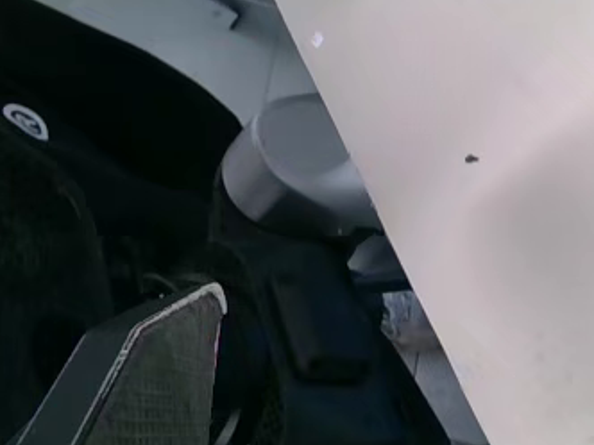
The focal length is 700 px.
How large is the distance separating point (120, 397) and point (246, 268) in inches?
12.37

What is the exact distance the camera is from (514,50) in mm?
191

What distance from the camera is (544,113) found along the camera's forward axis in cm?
17.8

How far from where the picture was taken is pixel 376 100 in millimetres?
223

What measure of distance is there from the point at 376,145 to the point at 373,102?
1.6 cm

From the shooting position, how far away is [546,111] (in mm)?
178

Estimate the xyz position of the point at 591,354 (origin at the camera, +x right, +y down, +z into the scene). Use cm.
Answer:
(6.7, 3.0, 15.3)

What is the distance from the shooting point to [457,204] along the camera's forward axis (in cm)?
19.1

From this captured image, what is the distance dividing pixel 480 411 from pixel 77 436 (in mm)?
123

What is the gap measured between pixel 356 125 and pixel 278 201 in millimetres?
186

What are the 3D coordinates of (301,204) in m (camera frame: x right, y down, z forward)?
(0.004, -0.010, 0.406)

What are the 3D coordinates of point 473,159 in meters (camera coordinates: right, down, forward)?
(0.049, -0.018, 0.192)

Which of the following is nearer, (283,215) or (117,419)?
(117,419)

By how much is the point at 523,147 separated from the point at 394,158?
0.044 meters

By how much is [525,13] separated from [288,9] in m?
0.105

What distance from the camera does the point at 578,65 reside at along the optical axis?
175 mm

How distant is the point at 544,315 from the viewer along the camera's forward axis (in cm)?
16.3

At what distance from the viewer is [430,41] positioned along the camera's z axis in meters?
0.214

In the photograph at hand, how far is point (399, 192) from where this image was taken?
0.207 m
